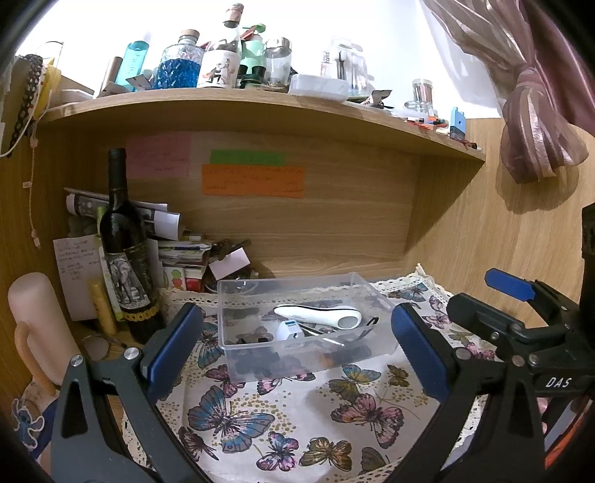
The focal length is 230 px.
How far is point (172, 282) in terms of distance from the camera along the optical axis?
34.0 centimetres

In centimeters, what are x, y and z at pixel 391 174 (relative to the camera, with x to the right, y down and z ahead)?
(23.3, -16.3, 51.7)

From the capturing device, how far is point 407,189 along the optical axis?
54.3 cm

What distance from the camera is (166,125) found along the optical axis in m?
0.30

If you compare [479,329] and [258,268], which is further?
[258,268]

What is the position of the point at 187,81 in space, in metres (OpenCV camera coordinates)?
(-0.135, -0.194, 0.206)

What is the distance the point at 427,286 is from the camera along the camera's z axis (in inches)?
19.40

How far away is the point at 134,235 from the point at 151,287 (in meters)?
0.08

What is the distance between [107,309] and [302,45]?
0.66 m

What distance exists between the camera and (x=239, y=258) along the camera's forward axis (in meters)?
0.41

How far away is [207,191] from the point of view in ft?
1.38

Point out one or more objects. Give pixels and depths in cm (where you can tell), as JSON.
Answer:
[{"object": "clear rectangular plastic bin", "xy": [298, 316]}, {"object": "elephant label", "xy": [130, 254], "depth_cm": 23.9}, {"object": "butterfly-printed cloth", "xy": [283, 420], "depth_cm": 19.8}]

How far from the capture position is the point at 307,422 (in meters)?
0.20

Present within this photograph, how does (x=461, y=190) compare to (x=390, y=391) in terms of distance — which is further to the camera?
(x=461, y=190)

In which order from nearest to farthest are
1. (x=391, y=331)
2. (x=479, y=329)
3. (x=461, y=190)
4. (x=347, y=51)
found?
(x=479, y=329) < (x=391, y=331) < (x=347, y=51) < (x=461, y=190)

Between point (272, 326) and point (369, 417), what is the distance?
8.71 inches

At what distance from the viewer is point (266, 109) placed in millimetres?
238

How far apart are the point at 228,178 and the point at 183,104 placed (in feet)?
0.74
